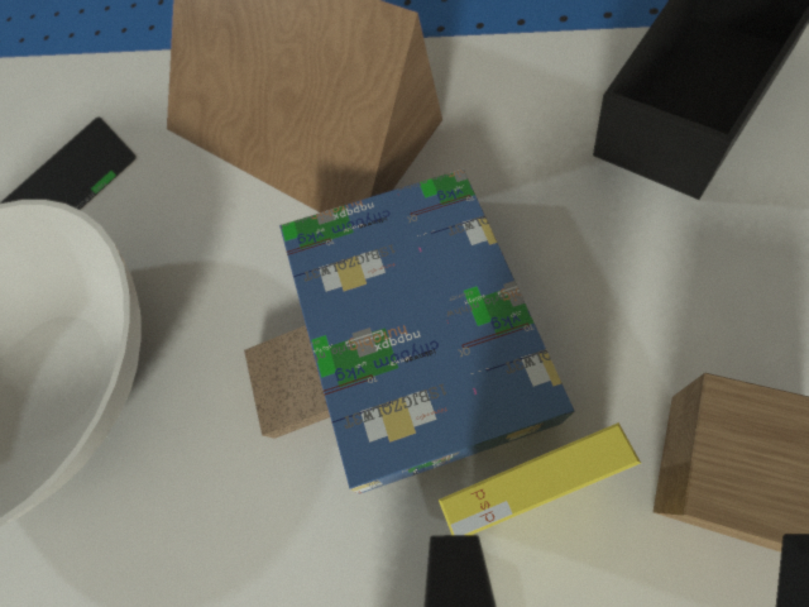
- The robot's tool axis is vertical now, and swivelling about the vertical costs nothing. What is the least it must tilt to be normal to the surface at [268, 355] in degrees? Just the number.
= 0
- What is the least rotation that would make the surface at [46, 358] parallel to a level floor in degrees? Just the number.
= 0
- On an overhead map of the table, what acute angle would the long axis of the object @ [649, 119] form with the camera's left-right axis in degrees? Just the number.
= 54
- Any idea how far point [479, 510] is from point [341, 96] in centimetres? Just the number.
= 20.3
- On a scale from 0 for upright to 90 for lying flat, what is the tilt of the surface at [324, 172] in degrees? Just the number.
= 49
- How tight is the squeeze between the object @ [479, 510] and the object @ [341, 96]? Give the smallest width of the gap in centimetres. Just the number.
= 14.0
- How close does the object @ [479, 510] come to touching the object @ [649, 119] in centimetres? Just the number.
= 12.6
